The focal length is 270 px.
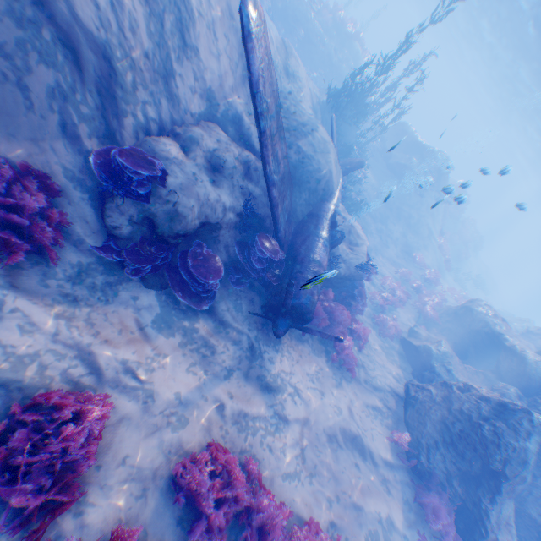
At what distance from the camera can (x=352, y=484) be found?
7.13 m

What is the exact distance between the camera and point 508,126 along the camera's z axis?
41.7 meters

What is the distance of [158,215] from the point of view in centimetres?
555

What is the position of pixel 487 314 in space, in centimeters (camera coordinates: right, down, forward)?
(1187, 238, 1480)

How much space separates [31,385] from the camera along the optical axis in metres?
3.88

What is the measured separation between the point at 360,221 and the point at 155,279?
1611 cm

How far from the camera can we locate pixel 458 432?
8164 mm

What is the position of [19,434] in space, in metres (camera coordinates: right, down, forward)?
(-3.05, 2.00, 3.29)

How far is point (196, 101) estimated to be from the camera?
7121mm

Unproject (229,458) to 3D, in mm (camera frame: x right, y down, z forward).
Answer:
(-755, 3463, 4980)

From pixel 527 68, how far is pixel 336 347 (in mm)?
32035

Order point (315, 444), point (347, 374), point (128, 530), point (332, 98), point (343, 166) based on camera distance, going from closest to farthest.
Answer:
point (128, 530), point (315, 444), point (347, 374), point (343, 166), point (332, 98)

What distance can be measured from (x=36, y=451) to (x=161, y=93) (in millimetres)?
6967

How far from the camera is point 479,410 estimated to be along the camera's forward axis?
8148mm

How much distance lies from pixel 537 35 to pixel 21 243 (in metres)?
31.5

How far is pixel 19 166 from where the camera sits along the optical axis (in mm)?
4301

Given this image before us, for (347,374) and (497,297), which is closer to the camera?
(347,374)

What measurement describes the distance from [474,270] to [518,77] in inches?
913

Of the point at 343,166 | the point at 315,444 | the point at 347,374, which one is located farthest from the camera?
the point at 343,166

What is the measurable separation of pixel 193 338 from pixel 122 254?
2366 millimetres

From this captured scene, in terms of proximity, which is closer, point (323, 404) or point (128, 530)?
point (128, 530)

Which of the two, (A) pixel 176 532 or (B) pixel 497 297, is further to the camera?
(B) pixel 497 297

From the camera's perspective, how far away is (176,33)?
6121 mm
